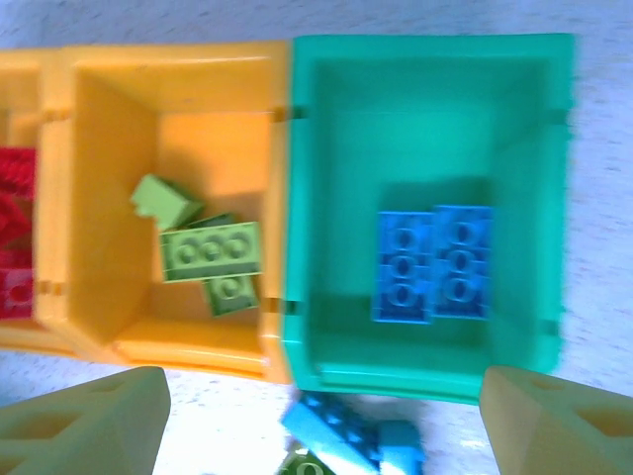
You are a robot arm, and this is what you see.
- Depth to the point at (300, 44), please. Write numbers in words.
- One hundred seventy-five millimetres
- In this picture, how far from the camera is the point at (59, 93)? Write numbers in words.
- One hundred ninety-four millimetres
- Which one is farther, camera-wise: the green bin near (415, 99) or the point at (280, 172)?
- The green bin near (415, 99)
